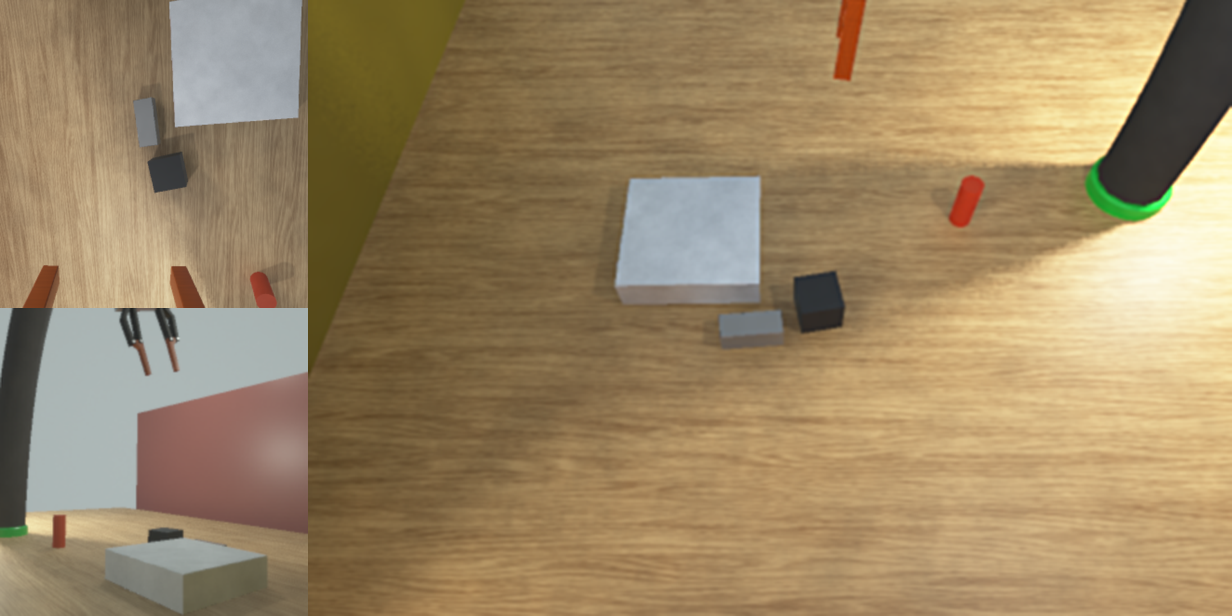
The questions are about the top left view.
| fingertip aim correction toward the cylinder at (262, 291) | 19 cm right, then 16 cm down |
| forward gap from the gripper tips along the approach axis to the block at (167, 172) | 26 cm |
| the block at (167, 172) side relative to gripper (left/right) | right |
| fingers to the cylinder at (262, 291) forward along the tool axis | 20 cm |
